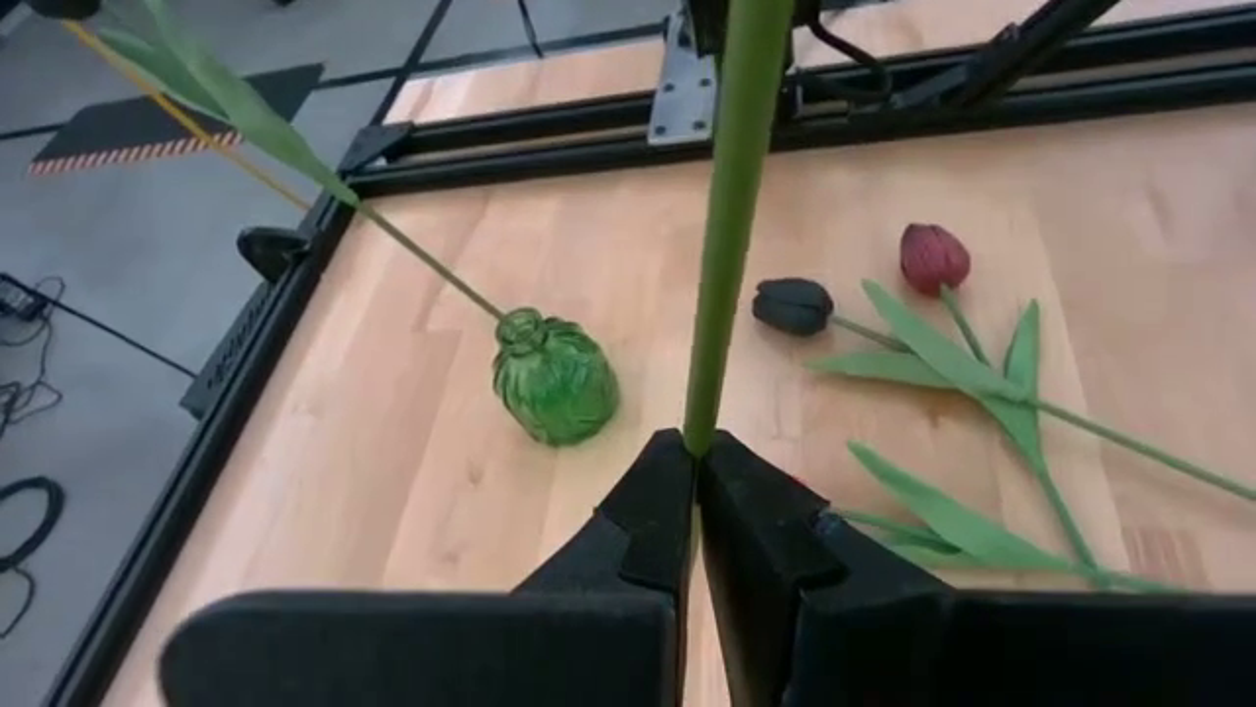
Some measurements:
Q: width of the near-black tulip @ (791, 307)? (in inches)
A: Looks like 1.7 inches.
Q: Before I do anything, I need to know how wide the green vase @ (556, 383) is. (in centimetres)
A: About 6.2 centimetres, judging by the image.
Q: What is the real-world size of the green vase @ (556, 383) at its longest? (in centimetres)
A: Maybe 8.8 centimetres.
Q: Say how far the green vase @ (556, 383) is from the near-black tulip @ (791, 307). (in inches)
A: Close to 5.6 inches.
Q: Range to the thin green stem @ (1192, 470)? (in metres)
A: That's 0.287 metres.
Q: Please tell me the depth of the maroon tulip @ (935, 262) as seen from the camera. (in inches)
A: Its depth is about 14.2 inches.
